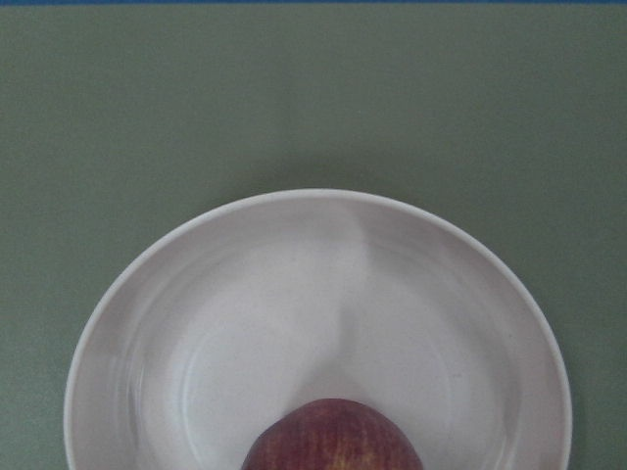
far object the spot at <22, 341> vs the spot at <463, 240> = The spot at <22, 341>
distance camera to the spot at <530, 153> = 18.8 centimeters
depth at the spot at <527, 26> = 18.0 centimeters
the spot at <623, 66> camera depth = 18.2 centimeters
line length the spot at <527, 26> to the spot at <523, 207> = 7.2 centimeters
the spot at <41, 231> distance to camera = 19.6 centimeters
the spot at <523, 207> distance from viewpoint = 19.1 centimeters
